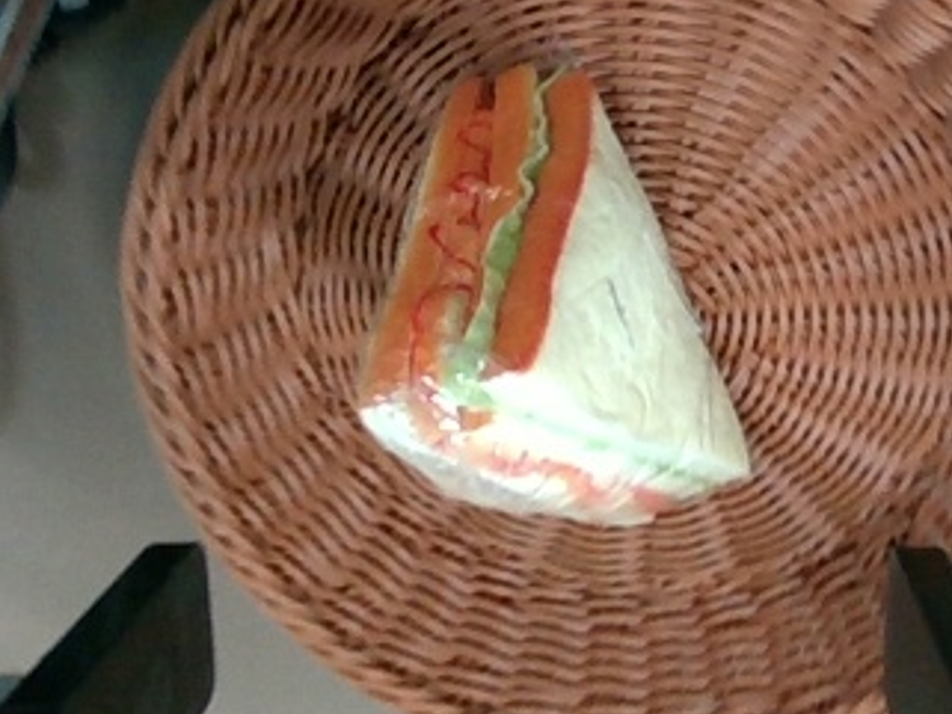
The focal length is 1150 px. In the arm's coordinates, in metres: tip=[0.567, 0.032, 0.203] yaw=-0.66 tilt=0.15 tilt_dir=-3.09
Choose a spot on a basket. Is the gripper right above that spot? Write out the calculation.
Basket: at (932, 214)
Spot straight below the gripper: (659, 240)
Error right in the picture ≈ 0.079 m
Error up in the picture ≈ -0.004 m
Picture right, in the arm's axes = (cos(yaw), sin(yaw)) = (cos(-0.66), sin(-0.66)) = (0.790, -0.613)
Picture up, in the arm's axes = (-sin(yaw), cos(yaw)) = (0.613, 0.790)
Move = error right × picture right + error up × picture up = 0.079 × (0.790, -0.613) + (-0.004) × (0.613, 0.790) = (0.060, -0.052) m
Goal = tip + move = (0.567, 0.032) + (0.060, -0.052) = (0.627, -0.020) m
Distance to move = √(0.060² + (-0.052)²) = 0.079 m
Lined up (within 0.02 m)? 0.079 ≥ 0.02, so no
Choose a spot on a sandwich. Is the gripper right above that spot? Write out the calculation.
Sandwich: at (547, 315)
Spot straight below the gripper: (659, 240)
Error right in the picture ≈ -0.019 m
Error up in the picture ≈ 0.002 m
Picture right, in the arm's axes = (cos(yaw), sin(yaw)) = (cos(-0.66), sin(-0.66)) = (0.790, -0.613)
Picture up, in the arm's axes = (-sin(yaw), cos(yaw)) = (0.613, 0.790)
Move = error right × picture right + error up × picture up = -0.019 × (0.790, -0.613) + 0.002 × (0.613, 0.790) = (-0.014, 0.013) m
Goal = tip + move = (0.567, 0.032) + (-0.014, 0.013) = (0.553, 0.045) m
Distance to move = √((-0.014)² + 0.013²) = 0.019 m
Lined up (within 0.02 m)? 0.019 < 0.02, so yes
